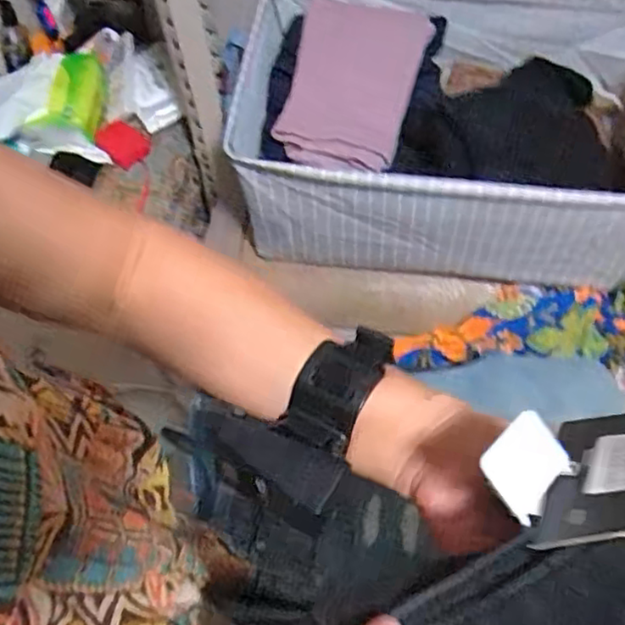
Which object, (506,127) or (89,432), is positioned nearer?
(89,432)

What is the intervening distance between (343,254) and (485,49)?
1.006 ft

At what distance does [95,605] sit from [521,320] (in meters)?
0.60

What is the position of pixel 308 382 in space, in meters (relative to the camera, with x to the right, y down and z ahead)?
(-0.001, 0.035, 0.322)

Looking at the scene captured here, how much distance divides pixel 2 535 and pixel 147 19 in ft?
3.13

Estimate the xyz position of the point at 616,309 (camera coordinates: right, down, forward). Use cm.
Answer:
(34.8, -0.2, 71.9)

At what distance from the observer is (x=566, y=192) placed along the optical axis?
609 mm

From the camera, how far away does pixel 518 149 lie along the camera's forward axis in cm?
69.1

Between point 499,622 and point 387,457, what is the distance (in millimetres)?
117

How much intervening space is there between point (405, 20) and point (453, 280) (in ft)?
0.99

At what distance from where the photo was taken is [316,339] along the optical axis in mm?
332

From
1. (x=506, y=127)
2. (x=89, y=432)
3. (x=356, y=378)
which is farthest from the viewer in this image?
(x=506, y=127)

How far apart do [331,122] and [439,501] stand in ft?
1.74

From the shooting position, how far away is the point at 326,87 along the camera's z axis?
745 mm

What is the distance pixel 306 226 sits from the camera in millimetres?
726

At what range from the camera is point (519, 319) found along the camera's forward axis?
0.76 metres

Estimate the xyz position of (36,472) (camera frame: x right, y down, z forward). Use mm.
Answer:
(-94, 56, 231)

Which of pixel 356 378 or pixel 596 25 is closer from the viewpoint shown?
pixel 356 378

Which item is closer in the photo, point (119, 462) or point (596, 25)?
point (119, 462)

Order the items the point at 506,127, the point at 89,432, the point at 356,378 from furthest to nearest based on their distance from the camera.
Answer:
the point at 506,127, the point at 356,378, the point at 89,432

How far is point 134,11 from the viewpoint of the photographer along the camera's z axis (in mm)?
1003

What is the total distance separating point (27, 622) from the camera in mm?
224

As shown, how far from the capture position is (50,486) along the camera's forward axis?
0.777 ft
